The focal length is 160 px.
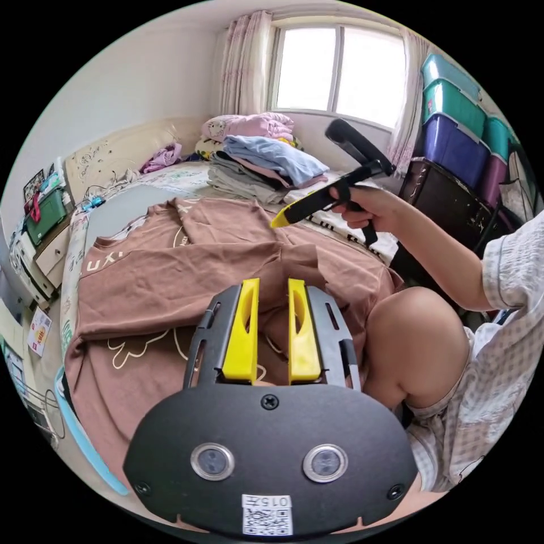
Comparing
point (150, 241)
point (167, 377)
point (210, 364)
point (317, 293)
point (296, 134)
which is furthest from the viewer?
point (296, 134)

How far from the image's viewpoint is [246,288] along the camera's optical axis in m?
0.108

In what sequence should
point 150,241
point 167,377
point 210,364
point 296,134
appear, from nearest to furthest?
point 210,364 → point 167,377 → point 150,241 → point 296,134

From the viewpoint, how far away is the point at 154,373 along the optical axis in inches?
6.30

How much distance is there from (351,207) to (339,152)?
69.50 inches

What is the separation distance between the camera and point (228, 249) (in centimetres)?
33.9

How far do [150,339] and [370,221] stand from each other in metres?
0.395

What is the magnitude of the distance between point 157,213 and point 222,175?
345 millimetres

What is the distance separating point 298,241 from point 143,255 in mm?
397

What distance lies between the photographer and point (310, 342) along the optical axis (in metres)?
0.072

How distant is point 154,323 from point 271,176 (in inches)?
23.52

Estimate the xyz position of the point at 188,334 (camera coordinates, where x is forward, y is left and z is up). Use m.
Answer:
(0.207, 0.127, -0.086)

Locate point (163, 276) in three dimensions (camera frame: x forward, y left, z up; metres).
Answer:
(0.281, 0.226, 0.001)

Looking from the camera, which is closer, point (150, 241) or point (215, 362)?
point (215, 362)

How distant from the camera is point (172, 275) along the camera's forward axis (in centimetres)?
28.3

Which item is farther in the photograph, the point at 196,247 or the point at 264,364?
the point at 196,247

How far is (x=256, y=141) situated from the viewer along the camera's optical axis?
0.537 meters

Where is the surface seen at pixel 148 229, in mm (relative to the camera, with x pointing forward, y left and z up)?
(398, 396, 151)

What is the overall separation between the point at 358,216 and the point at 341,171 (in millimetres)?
1682

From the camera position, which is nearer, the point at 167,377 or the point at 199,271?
the point at 167,377

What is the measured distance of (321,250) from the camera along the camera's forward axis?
0.359 meters

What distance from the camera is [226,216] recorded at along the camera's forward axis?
435 mm

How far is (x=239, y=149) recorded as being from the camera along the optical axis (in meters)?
0.549
